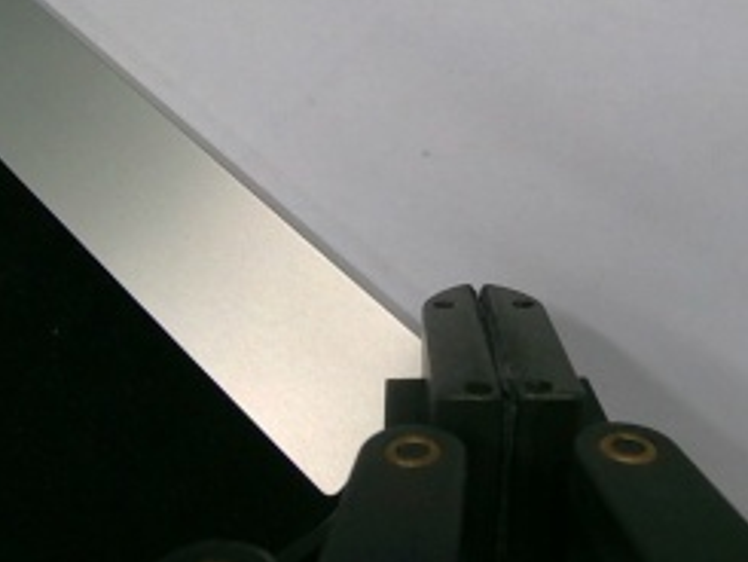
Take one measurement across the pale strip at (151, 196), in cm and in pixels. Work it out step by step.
True size: about 3.0 cm
Edge pixels: (95, 254), (200, 148)
Size in the image = sqrt((200 - 95)^2 + (254 - 148)^2) = 149 px
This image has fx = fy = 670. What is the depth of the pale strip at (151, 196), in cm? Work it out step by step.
Depth = focal length * true size / size in the image = 670 * 3.0 / 149 = 13.5 cm
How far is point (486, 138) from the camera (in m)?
0.129
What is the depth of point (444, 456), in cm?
6.9
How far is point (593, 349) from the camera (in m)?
0.114
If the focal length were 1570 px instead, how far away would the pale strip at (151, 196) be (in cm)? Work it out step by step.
Depth = focal length * true size / size in the image = 1570 * 3.0 / 149 = 31.6 cm
